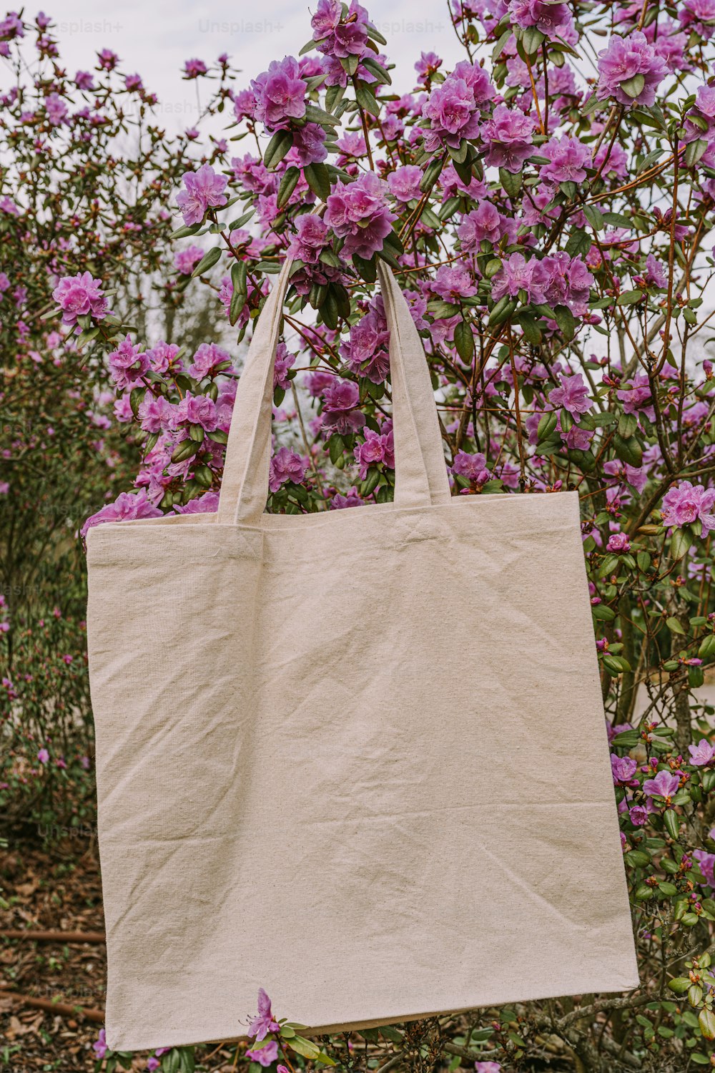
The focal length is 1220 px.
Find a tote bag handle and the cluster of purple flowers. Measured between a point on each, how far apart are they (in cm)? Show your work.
Tote bag handle: pixel (404, 412), depth ≈ 93.3 cm
Cluster of purple flowers: pixel (545, 280), depth ≈ 102.2 cm
Difference in the image plane ≈ 17.1 cm
Depth difference = 102.2 − 93.3 = 8.9 cm
Distance = √(difference in the image plane² + depth difference²) = √(17.1² + 8.9²) = 19.3 cm
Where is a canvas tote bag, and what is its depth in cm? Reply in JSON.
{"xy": [351, 747], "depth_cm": 90.4}
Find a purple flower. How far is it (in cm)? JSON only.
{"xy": [360, 214], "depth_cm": 93.6}
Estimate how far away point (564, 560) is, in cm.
92.1
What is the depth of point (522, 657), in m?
0.91
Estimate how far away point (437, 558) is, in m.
0.91
